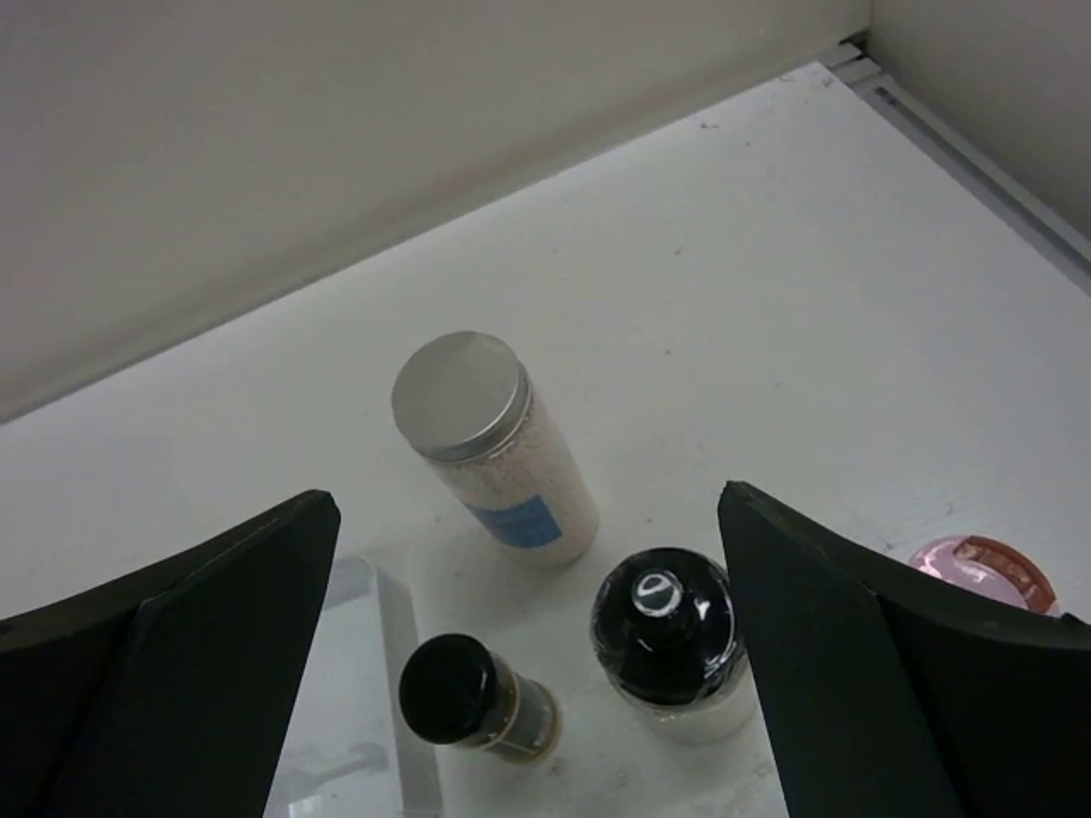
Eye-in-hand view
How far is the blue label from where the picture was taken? 0.329 meters.
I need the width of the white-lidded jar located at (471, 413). 0.054 meters.
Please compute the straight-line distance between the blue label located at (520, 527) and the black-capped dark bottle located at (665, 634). 0.115 meters.
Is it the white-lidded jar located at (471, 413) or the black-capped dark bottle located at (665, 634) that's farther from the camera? The white-lidded jar.
